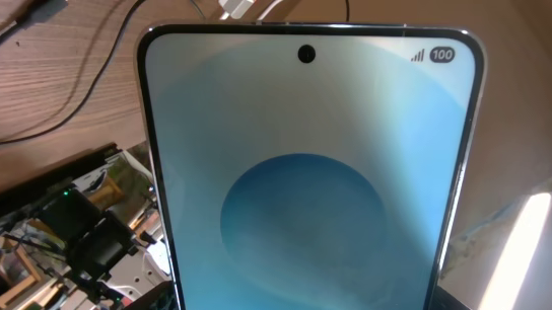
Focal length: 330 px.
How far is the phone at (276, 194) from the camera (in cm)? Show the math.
Real size ≈ 7.2 cm
Opposite edges: (158, 194), (457, 194)
Size in the image = 457 - 158 = 299 px
Depth = focal length × real size / size in the image = 330 × 7.2 / 299 = 7.9 cm
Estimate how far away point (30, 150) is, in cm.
37.0
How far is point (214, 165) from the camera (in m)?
0.078
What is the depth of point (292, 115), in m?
0.073
